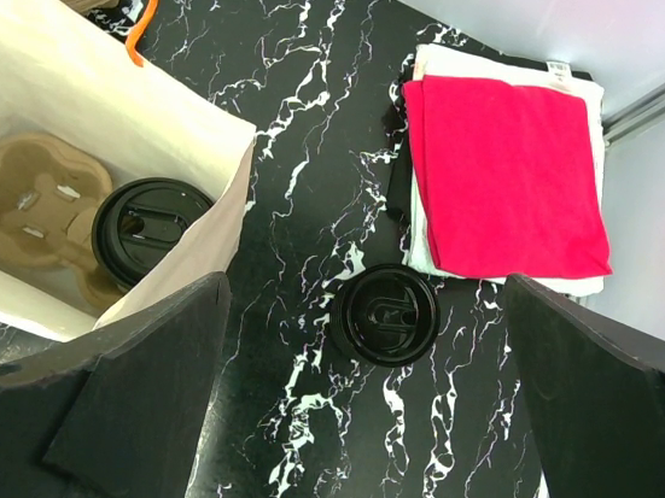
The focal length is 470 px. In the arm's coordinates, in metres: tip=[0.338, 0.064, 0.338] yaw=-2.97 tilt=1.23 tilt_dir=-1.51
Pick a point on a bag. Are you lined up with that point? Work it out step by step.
Bag: pixel (56, 77)
Spot straight below the gripper: (267, 355)
Gap right in the image ≈ -0.151 m
Gap up in the image ≈ 0.146 m
Image right, in the arm's axes = (cos(yaw), sin(yaw)) = (cos(-2.97), sin(-2.97)) = (-0.985, -0.171)
Image up, in the arm's axes = (-sin(yaw), cos(yaw)) = (0.171, -0.985)
Move = gap right × image right + gap up × image up = -0.151 × (-0.985, -0.171) + 0.146 × (0.171, -0.985) = (0.174, -0.118) m
Target = tip + move = (0.338, 0.064) + (0.174, -0.118) = (0.512, -0.054) m
Length of the move = √(0.174² + (-0.118)²) = 0.210 m
Lined up (within 0.02 m)? 0.210 ≥ 0.02, so no
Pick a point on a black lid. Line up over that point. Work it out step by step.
Black lid: pixel (144, 217)
Spot straight below the gripper: (267, 355)
Gap right in the image ≈ -0.102 m
Gap up in the image ≈ 0.084 m
Image right, in the arm's axes = (cos(yaw), sin(yaw)) = (cos(-2.97), sin(-2.97)) = (-0.985, -0.171)
Image up, in the arm's axes = (-sin(yaw), cos(yaw)) = (0.171, -0.985)
Move = gap right × image right + gap up × image up = -0.102 × (-0.985, -0.171) + 0.084 × (0.171, -0.985) = (0.115, -0.065) m
Target = tip + move = (0.338, 0.064) + (0.115, -0.065) = (0.453, -0.001) m
Length of the move = √(0.115² + (-0.065)²) = 0.132 m
Lined up to begin with (within 0.02 m)? 0.132 ≥ 0.02, so no
